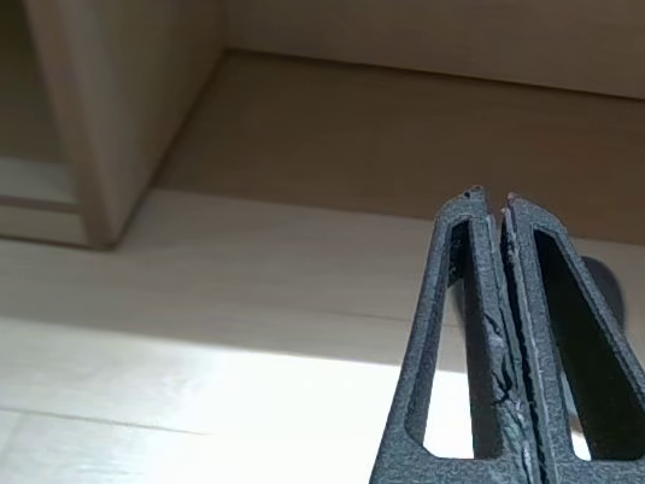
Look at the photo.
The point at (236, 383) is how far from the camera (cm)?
90.1 centimetres

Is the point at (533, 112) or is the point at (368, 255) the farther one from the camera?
the point at (533, 112)

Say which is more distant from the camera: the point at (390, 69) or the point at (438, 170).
the point at (390, 69)

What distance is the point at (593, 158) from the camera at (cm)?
119.1 centimetres

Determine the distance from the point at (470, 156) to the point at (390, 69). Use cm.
27.2 centimetres

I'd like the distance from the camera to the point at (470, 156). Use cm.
119.7 centimetres

